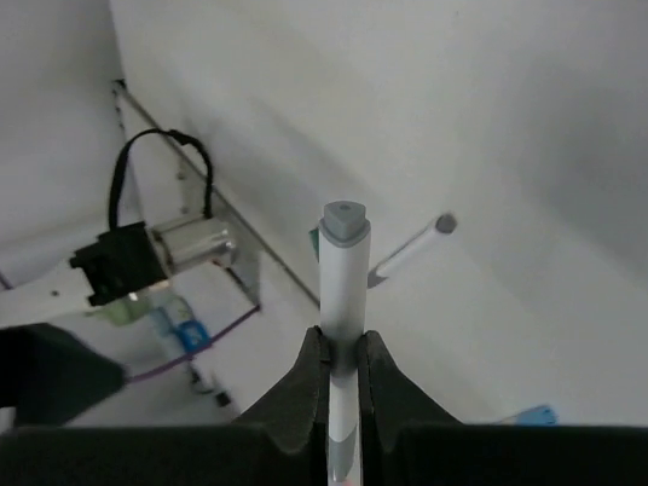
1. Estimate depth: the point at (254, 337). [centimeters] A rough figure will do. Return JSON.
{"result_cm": 70}
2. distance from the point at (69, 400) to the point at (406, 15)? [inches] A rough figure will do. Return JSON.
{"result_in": 11}
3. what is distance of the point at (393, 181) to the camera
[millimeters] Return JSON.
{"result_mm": 334}
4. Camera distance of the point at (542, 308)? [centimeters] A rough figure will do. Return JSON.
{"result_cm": 27}
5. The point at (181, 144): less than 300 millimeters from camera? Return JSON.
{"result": false}
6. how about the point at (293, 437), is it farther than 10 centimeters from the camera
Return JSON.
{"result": false}
